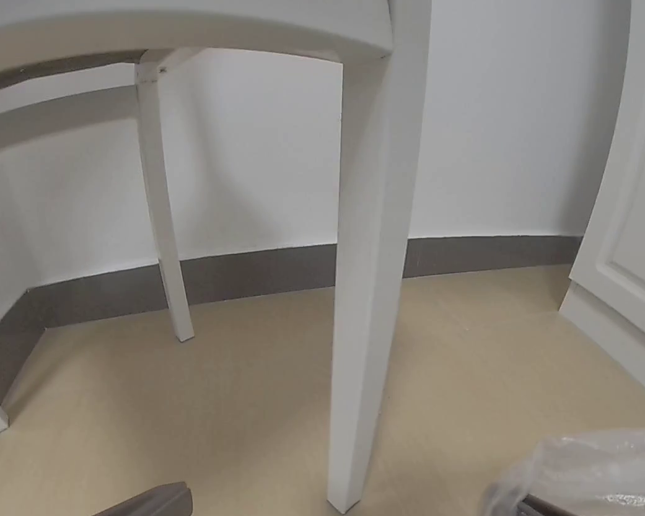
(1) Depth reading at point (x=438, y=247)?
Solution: 69.5 cm.
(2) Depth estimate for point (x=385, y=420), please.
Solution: 35.5 cm.
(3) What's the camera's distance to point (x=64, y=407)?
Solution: 34.7 cm.
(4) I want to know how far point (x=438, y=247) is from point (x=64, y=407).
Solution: 75.6 cm.
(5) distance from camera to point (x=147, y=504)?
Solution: 6.2 cm.
